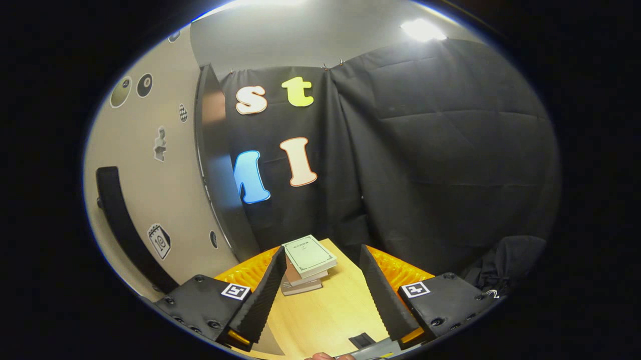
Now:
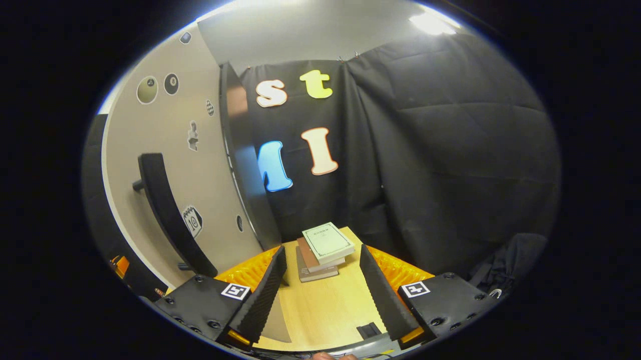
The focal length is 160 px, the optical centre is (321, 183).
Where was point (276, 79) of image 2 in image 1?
[258, 85]
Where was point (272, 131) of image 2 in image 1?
[249, 140]
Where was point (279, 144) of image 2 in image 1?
[257, 154]
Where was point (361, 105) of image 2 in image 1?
[342, 114]
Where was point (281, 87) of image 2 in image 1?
[262, 93]
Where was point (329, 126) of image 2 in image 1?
[309, 135]
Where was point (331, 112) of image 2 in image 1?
[311, 121]
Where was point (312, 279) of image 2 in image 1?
[295, 292]
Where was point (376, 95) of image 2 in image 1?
[357, 104]
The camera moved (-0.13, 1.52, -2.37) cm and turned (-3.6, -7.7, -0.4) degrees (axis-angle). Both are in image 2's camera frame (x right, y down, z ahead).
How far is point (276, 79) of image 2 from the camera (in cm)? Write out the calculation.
Match in image 1: (258, 85)
Lens distortion: too large to triangulate
Estimated depth: about 78.3 cm
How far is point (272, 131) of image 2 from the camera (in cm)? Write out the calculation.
Match in image 1: (249, 140)
Lens distortion: too large to triangulate
Estimated depth: about 82.1 cm
